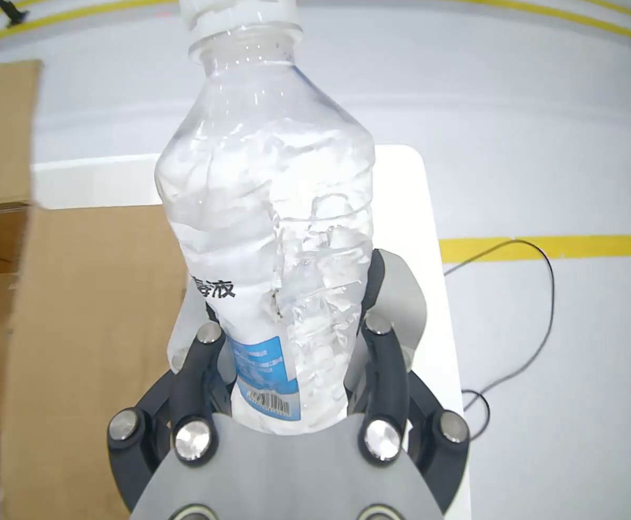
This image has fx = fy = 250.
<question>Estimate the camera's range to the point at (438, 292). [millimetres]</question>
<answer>Approximately 333 millimetres</answer>
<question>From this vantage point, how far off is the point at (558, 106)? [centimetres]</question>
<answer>Approximately 126.7 centimetres</answer>
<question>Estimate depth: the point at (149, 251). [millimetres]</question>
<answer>Approximately 167 millimetres</answer>
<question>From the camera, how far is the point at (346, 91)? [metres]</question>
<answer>Approximately 1.180 metres</answer>
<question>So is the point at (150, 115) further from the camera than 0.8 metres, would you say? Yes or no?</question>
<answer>Yes</answer>
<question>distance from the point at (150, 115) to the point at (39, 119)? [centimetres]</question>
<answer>Approximately 57.3 centimetres</answer>
